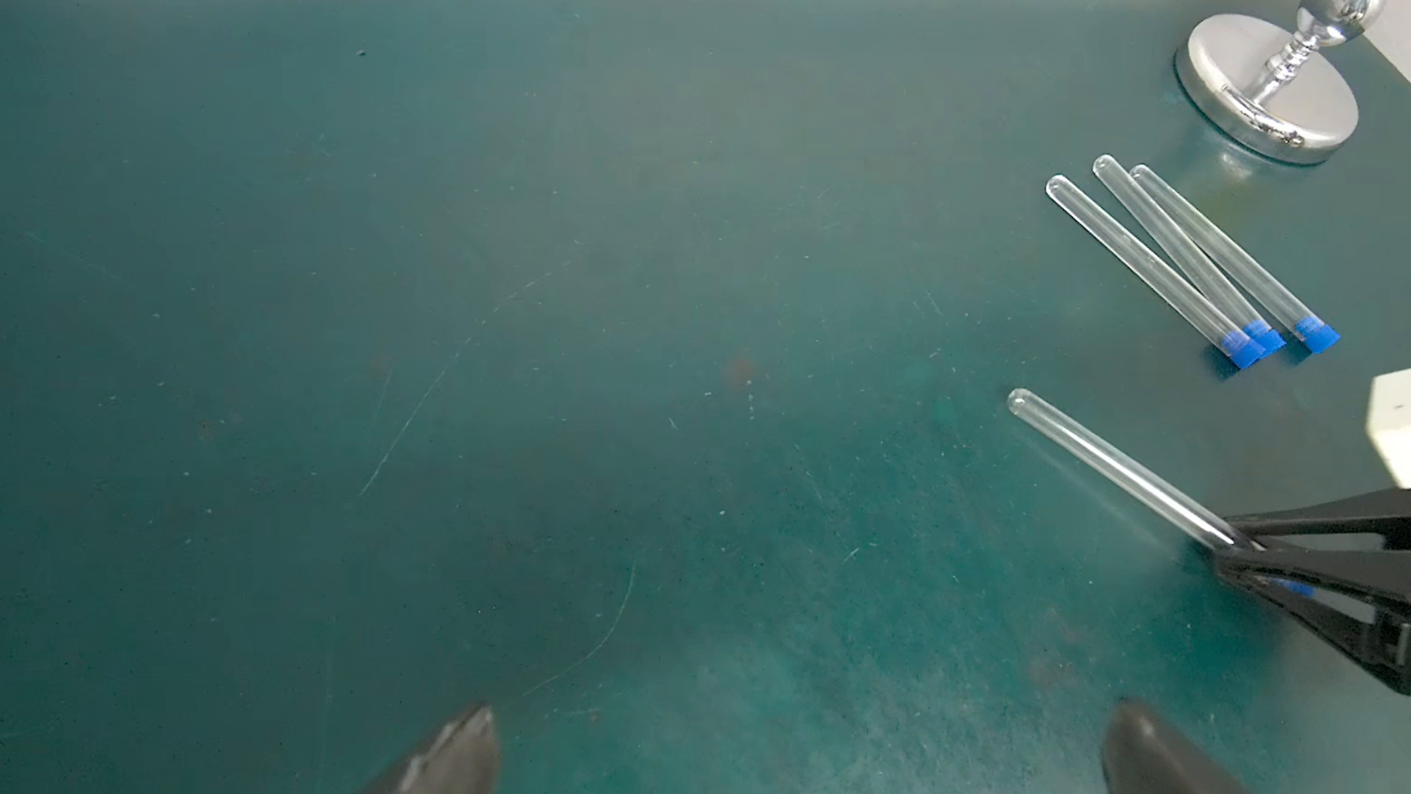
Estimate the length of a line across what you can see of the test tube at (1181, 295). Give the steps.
Actual size ≈ 16.5 cm
Opposite edges: (1051, 178), (1254, 361)
Apparent size = √((1254 - 1051)² + (361 - 178)²) = 273 px
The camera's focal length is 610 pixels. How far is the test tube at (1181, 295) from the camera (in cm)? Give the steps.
Depth = focal length · actual size / apparent size = 610 · 16.5 / 273 = 36.9 cm
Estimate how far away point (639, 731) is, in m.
0.231
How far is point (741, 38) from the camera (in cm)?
42.7
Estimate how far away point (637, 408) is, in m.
0.289
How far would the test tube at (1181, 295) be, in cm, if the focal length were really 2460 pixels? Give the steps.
Depth = focal length · actual size / apparent size = 2460 · 16.5 / 273 = 148.7 cm
